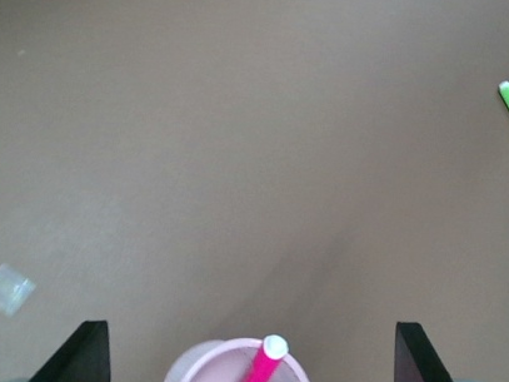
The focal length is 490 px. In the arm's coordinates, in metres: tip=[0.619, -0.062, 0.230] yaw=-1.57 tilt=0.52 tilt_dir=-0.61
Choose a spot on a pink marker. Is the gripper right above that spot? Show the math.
Pink marker: pixel (274, 348)
Where the gripper would land: (181, 323)
Gap right in the image ≈ 0.043 m
Gap up in the image ≈ -0.013 m
Image right, in the arm's axes = (cos(yaw), sin(yaw)) = (cos(-1.57), sin(-1.57)) = (0.001, -1.000)
Image up, in the arm's axes = (-sin(yaw), cos(yaw)) = (1.000, 0.001)
Move = gap right × image right + gap up × image up = 0.043 × (0.001, -1.000) + (-0.013) × (1.000, 0.001) = (-0.013, -0.043) m
New position = tip + move = (0.619, -0.062) + (-0.013, -0.043) = (0.606, -0.105) m
Distance to move = √((-0.013)² + (-0.043)²) = 0.045 m
Lined up (within 0.02 m)? 0.045 ≥ 0.02, so no
